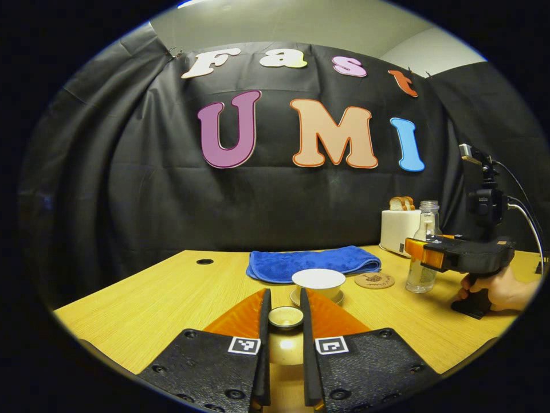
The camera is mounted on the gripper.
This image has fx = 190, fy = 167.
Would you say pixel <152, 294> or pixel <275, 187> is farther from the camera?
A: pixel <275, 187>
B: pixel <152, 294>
A
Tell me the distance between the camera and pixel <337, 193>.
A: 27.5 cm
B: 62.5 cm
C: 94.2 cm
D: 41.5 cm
B
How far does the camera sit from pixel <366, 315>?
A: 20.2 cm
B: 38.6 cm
A
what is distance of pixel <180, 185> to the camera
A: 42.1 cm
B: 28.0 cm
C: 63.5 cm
C
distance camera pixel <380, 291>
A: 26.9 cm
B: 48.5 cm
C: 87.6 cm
A
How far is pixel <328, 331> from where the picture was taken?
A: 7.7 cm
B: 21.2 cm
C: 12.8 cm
A
